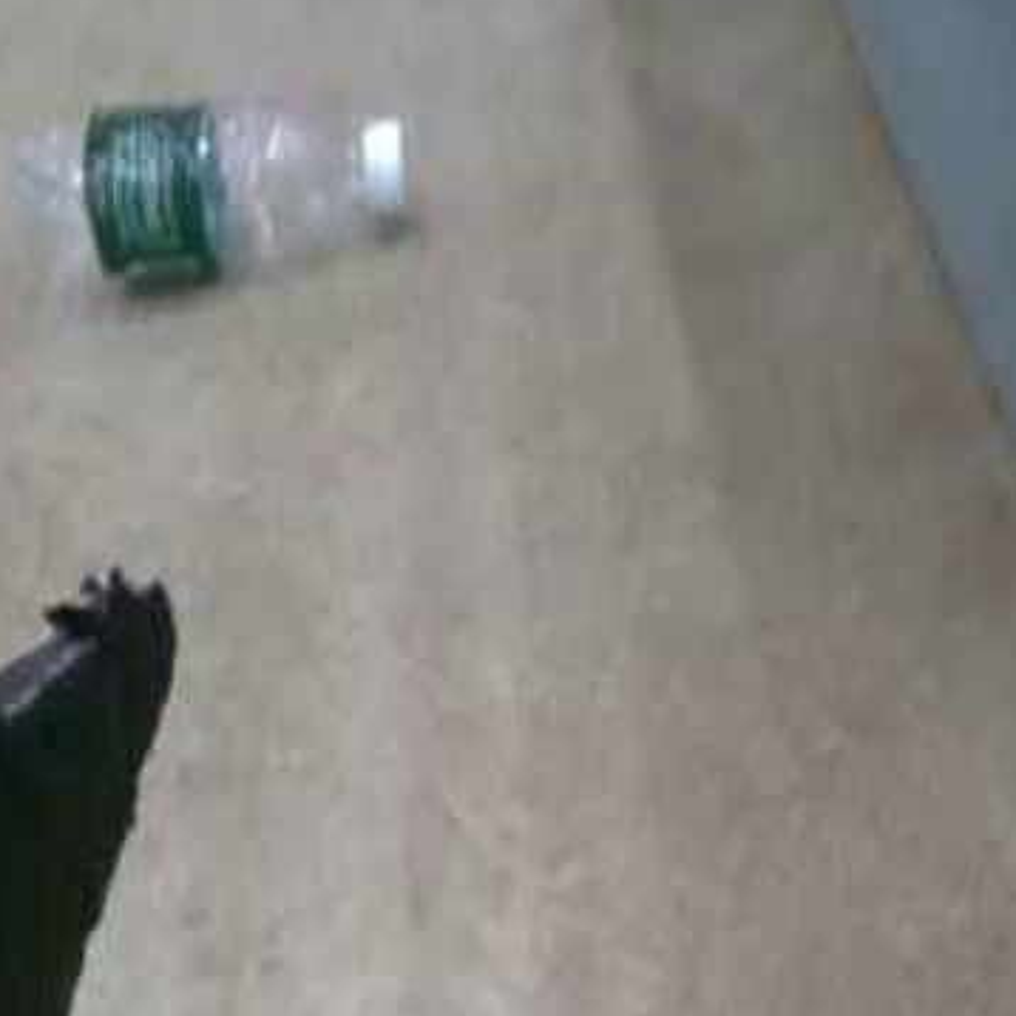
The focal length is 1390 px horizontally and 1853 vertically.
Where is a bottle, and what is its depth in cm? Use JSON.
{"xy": [185, 191], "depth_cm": 64.6}
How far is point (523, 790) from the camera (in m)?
0.49
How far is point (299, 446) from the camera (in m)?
0.60
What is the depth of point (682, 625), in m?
0.52
